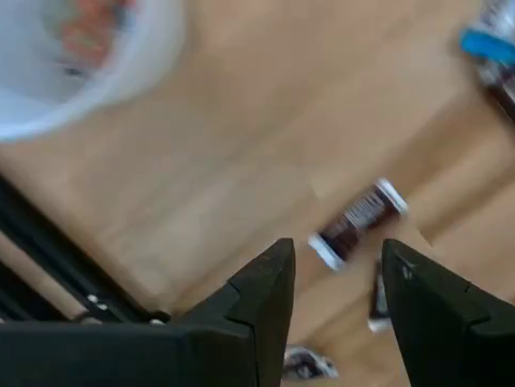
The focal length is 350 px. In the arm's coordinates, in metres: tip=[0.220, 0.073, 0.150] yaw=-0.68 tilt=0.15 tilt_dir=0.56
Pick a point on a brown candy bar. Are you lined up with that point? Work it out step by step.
Brown candy bar: at (378, 205)
Where the gripper would land: (313, 177)
Gap right in the picture ≈ 0.053 m
Gap up in the picture ≈ -0.024 m
Picture right, in the arm's axes = (cos(yaw), sin(yaw)) = (cos(-0.68), sin(-0.68)) = (0.778, -0.629)
Picture up, in the arm's axes = (-sin(yaw), cos(yaw)) = (0.629, 0.778)
Move = gap right × picture right + gap up × picture up = 0.053 × (0.778, -0.629) + (-0.024) × (0.629, 0.778) = (0.026, -0.052) m
Goal = tip + move = (0.220, 0.073) + (0.026, -0.052) = (0.246, 0.021) m
Distance to move = √(0.026² + (-0.052)²) = 0.058 m
Lined up (within 0.02 m)? 0.058 ≥ 0.02, so no
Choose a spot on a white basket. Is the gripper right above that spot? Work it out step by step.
White basket: at (25, 98)
Where the gripper would land: (313, 177)
Gap right in the picture ≈ -0.158 m
Gap up in the picture ≈ 0.056 m
Picture right, in the arm's axes = (cos(yaw), sin(yaw)) = (cos(-0.68), sin(-0.68)) = (0.778, -0.629)
Picture up, in the arm's axes = (-sin(yaw), cos(yaw)) = (0.629, 0.778)
Move = gap right × picture right + gap up × picture up = -0.158 × (0.778, -0.629) + 0.056 × (0.629, 0.778) = (-0.088, 0.143) m
Goal = tip + move = (0.220, 0.073) + (-0.088, 0.143) = (0.132, 0.216) m
Distance to move = √((-0.088)² + 0.143²) = 0.168 m
Lined up (within 0.02 m)? 0.168 ≥ 0.02, so no
